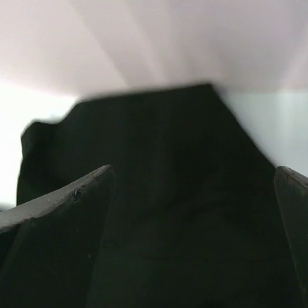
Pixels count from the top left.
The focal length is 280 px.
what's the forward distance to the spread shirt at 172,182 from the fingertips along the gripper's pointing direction 0.026 metres
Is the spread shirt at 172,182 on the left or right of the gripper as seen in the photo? Left
